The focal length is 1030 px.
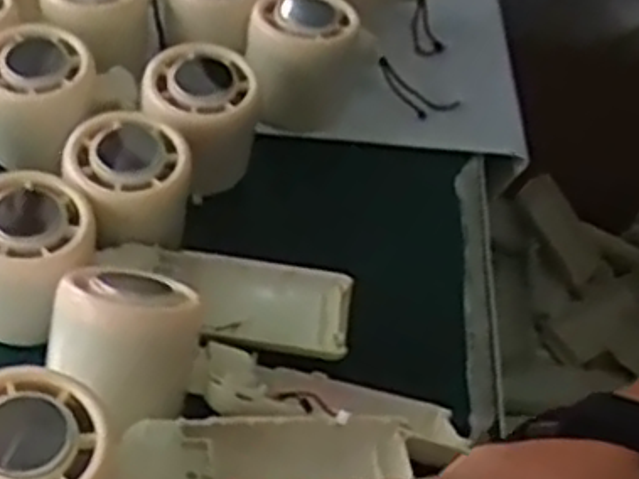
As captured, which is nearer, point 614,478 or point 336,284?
point 614,478

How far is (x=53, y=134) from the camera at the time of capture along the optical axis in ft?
1.582

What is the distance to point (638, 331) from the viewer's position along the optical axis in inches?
32.94

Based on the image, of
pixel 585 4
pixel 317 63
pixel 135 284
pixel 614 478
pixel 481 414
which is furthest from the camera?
pixel 585 4

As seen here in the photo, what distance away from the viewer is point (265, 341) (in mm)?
423

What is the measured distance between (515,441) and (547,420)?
1.2 centimetres

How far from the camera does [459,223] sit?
21.00 inches

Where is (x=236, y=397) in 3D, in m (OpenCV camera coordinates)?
(-0.031, 0.058, 0.381)

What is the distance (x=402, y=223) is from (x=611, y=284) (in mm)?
388

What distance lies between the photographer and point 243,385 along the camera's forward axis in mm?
382

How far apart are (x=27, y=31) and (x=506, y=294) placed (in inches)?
19.68

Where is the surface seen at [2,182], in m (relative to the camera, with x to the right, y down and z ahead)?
(-0.132, -0.024, 0.421)

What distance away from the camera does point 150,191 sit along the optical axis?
438mm

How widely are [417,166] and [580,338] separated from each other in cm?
34.8

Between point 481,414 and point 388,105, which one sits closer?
point 481,414

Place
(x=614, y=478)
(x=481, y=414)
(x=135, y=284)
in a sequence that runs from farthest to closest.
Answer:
(x=481, y=414) → (x=135, y=284) → (x=614, y=478)

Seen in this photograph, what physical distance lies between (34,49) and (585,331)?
0.525 metres

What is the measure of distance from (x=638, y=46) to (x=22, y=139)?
50.5 centimetres

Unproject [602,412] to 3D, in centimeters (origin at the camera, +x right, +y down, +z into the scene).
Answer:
(8.1, 5.0, 31.2)

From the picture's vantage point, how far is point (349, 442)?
1.247 feet

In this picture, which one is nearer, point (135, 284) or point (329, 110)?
point (135, 284)

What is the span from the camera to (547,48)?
0.749m

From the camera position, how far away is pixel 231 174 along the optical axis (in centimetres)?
51.9
